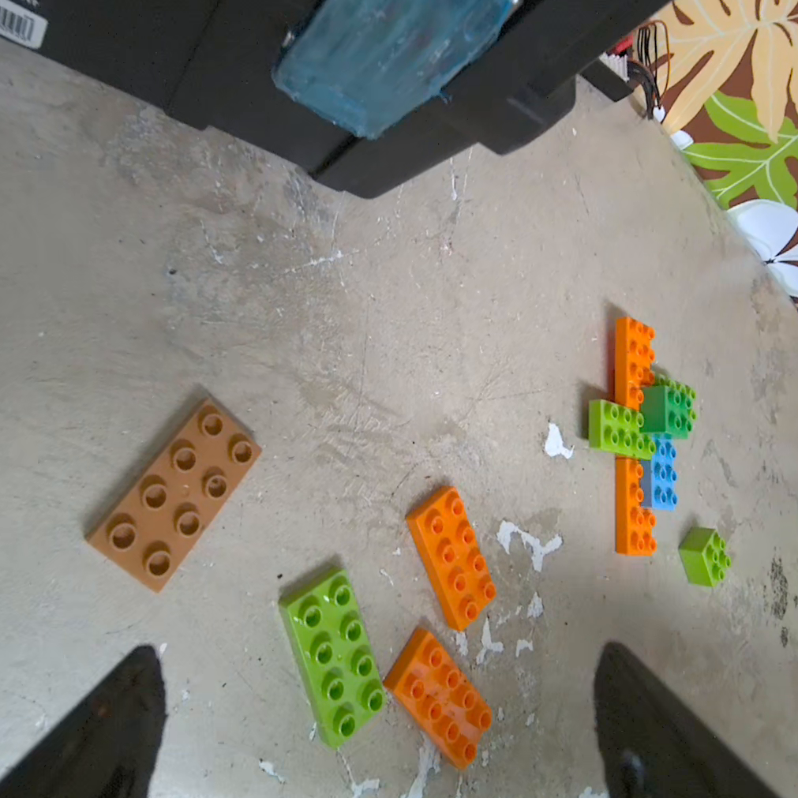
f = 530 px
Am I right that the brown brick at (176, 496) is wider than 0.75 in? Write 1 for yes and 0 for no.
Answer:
1
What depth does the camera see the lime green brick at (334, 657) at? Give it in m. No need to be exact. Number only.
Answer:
0.23
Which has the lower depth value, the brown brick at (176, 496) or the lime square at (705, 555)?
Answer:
brown brick
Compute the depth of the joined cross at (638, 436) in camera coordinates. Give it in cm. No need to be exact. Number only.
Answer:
37
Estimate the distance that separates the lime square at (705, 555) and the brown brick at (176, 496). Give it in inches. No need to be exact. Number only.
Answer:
16
